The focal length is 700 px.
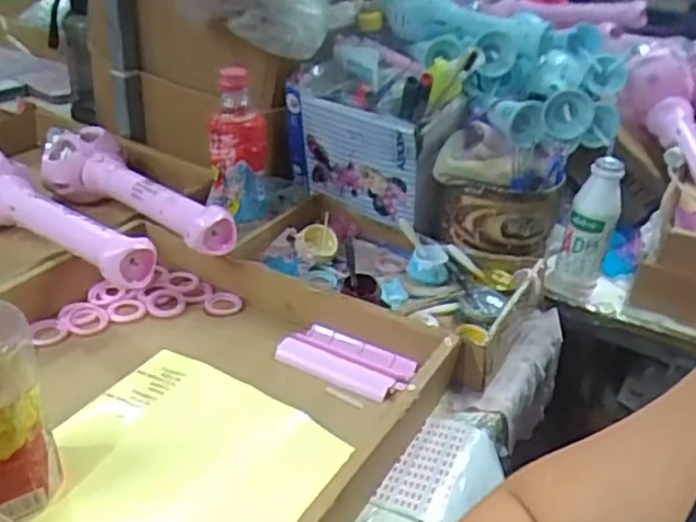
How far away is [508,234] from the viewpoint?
2.540ft

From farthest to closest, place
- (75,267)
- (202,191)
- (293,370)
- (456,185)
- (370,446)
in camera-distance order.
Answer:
(202,191) > (456,185) > (75,267) > (293,370) > (370,446)

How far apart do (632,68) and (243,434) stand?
67.7cm

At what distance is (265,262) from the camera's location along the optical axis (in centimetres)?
75.4

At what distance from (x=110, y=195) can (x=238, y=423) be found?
1.255 feet

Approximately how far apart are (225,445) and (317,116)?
438mm

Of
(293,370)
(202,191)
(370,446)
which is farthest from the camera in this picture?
(202,191)

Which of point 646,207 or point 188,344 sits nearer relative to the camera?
point 188,344

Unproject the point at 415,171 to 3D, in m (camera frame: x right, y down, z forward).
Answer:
(0.075, -0.100, 0.774)

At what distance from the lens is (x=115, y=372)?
60.7 cm

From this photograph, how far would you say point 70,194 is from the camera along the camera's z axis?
83.3cm

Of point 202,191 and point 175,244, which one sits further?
point 202,191

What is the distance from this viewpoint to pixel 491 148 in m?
0.759

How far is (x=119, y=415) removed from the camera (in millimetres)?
552

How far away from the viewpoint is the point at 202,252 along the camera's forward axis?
68.7 centimetres

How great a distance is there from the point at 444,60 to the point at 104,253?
0.442 metres

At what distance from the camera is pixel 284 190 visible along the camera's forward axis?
2.845ft

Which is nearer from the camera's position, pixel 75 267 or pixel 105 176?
pixel 75 267

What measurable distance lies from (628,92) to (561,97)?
0.786 feet

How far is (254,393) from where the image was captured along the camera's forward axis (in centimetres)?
57.3

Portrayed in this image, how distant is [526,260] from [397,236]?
153 millimetres

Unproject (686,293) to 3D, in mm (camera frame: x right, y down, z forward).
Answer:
(356, 34, 731)

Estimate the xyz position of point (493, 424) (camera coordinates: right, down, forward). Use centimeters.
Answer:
(12.5, 14.1, 59.9)
